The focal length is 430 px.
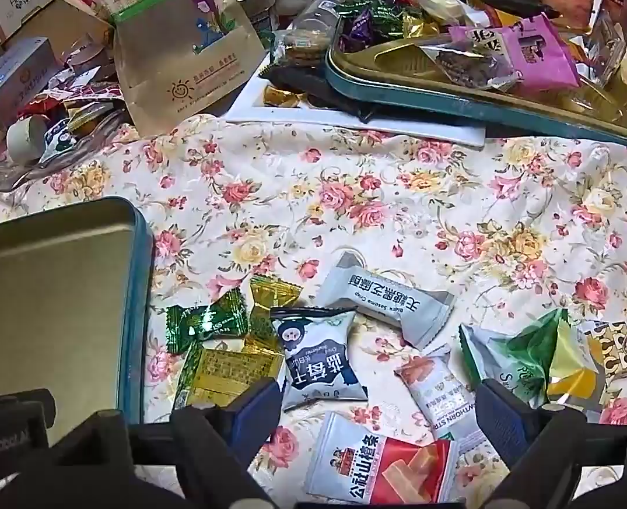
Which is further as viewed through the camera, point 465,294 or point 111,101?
point 111,101

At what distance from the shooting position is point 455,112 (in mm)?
320

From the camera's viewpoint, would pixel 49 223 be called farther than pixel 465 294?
Yes

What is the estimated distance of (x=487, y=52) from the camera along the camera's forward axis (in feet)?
0.945

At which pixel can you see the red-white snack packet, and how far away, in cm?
[381, 466], 20.5 cm

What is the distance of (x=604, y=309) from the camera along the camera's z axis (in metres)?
0.244

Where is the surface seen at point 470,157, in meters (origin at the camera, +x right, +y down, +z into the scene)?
(0.124, -0.079, 0.325)

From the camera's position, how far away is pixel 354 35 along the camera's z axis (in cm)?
33.5

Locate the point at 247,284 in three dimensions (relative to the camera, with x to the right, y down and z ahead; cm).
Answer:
(-4.6, 2.0, 29.4)

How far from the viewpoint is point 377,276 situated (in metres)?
0.258

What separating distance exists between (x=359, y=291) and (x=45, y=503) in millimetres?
219

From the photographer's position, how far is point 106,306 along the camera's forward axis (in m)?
0.296

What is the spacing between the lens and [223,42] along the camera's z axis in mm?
382

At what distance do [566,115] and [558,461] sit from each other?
330 millimetres

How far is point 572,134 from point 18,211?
0.523 m

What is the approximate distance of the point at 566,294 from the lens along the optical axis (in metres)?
0.254

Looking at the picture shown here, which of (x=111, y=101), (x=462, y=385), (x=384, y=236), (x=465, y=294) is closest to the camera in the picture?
(x=462, y=385)

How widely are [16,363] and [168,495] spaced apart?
313mm
